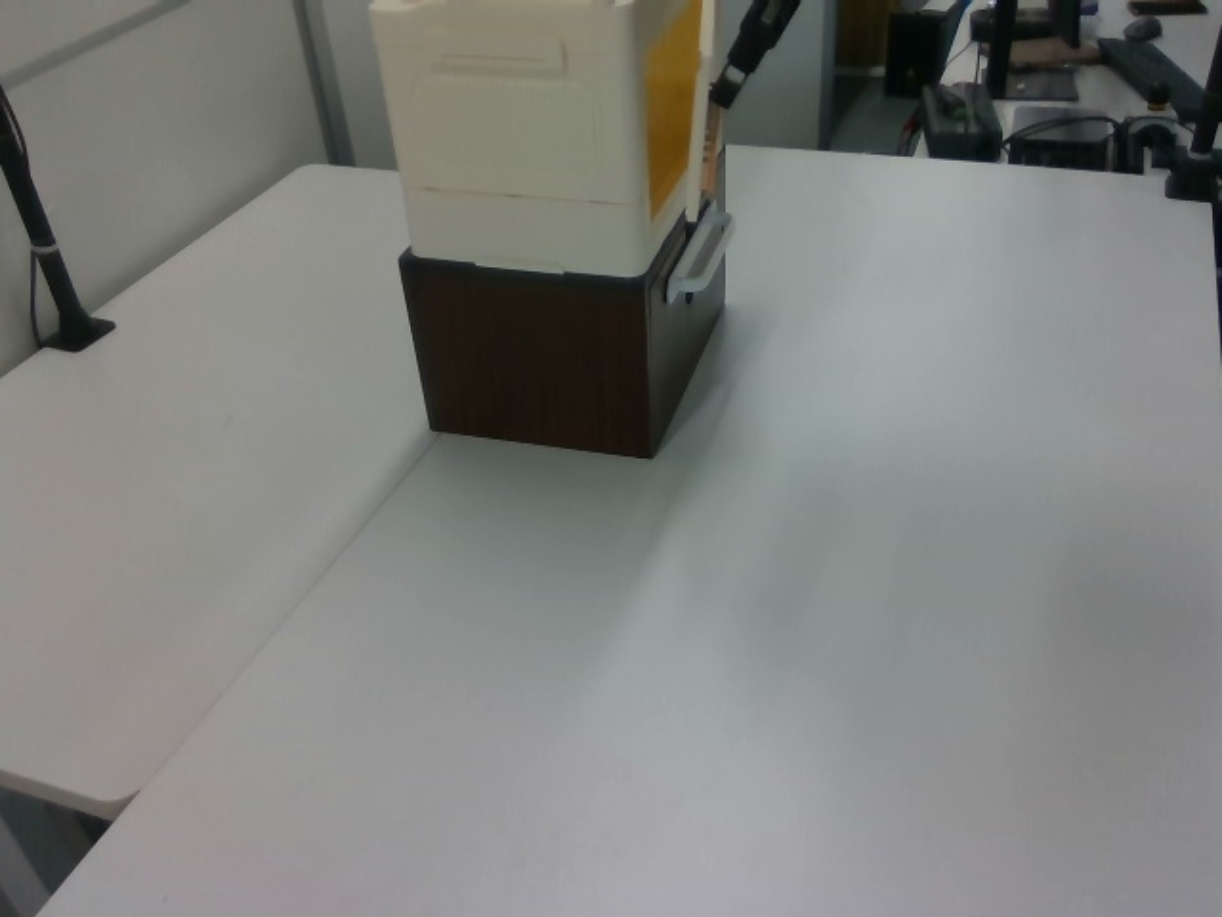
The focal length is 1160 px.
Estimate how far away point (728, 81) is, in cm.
101.6
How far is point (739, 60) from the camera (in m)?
0.988
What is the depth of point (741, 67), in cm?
100.4
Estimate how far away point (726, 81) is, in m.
1.017
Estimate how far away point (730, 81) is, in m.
1.016
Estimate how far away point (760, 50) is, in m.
0.966
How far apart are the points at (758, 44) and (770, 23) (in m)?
0.023
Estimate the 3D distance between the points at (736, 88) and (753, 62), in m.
0.046
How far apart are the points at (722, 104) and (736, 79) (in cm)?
2.8
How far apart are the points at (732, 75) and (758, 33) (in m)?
0.066
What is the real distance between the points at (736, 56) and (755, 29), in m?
0.039
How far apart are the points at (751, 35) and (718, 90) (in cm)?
7.0
